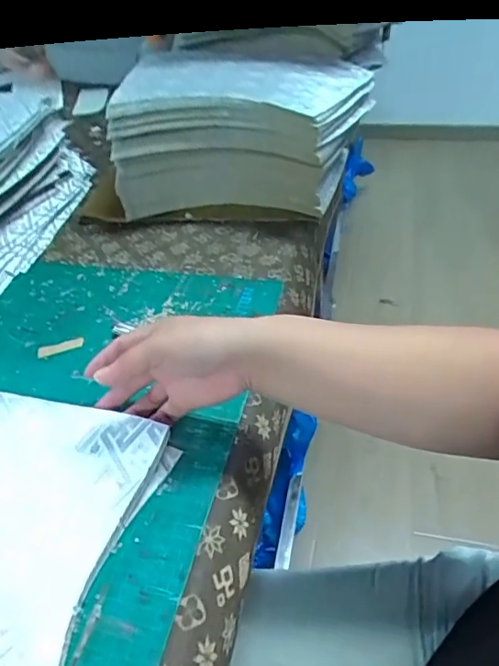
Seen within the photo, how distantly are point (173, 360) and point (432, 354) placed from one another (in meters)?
0.186

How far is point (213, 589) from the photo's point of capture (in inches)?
14.23

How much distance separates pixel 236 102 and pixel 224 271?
0.621 ft

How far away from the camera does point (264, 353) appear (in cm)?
37.7

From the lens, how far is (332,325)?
1.302ft

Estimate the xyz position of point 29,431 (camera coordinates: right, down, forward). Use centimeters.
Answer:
(-18.3, 8.2, 44.4)

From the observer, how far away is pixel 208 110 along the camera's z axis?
2.008 ft

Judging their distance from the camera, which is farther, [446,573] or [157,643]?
[446,573]

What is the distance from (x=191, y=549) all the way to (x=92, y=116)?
2.846ft

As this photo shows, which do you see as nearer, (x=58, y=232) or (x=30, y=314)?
(x=30, y=314)

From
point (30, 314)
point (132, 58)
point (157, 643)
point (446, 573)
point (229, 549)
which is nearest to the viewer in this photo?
point (157, 643)

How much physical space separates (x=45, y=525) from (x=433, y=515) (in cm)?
94.9

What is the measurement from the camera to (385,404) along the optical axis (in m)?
0.389

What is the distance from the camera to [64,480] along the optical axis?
410 mm

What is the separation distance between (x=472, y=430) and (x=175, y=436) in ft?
0.758

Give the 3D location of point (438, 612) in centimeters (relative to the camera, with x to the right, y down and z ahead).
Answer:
(15.8, 23.4, 44.8)

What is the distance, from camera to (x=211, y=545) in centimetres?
37.8

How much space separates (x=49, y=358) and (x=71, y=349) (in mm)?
22

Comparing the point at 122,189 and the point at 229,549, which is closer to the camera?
the point at 229,549

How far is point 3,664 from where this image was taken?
0.320 metres

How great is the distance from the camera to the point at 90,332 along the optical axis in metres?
0.545

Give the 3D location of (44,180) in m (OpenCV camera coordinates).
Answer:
(-0.276, -0.205, 0.718)

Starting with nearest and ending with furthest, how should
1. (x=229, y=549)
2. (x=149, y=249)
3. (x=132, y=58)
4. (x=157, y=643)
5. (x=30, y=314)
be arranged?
1. (x=157, y=643)
2. (x=229, y=549)
3. (x=30, y=314)
4. (x=149, y=249)
5. (x=132, y=58)
